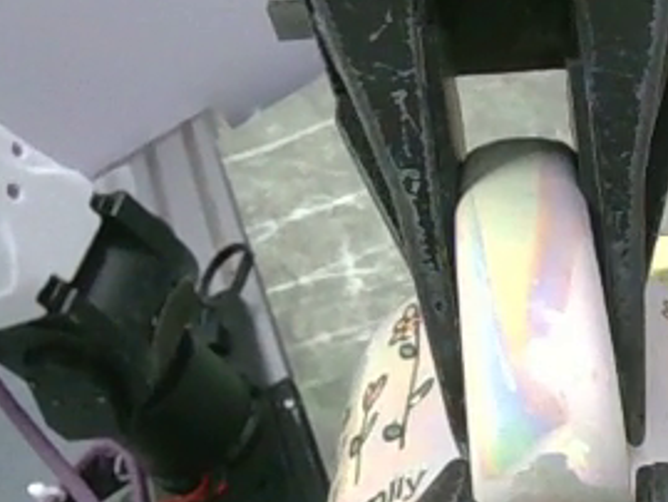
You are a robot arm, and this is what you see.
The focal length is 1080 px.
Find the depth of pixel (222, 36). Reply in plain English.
Pixel (222, 36) appears at a camera distance of 78.3 cm.

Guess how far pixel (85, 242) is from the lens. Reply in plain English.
Pixel (85, 242) appears at a camera distance of 48.2 cm.

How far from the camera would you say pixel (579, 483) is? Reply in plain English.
Pixel (579, 483) lies at roughly 11.9 cm from the camera.

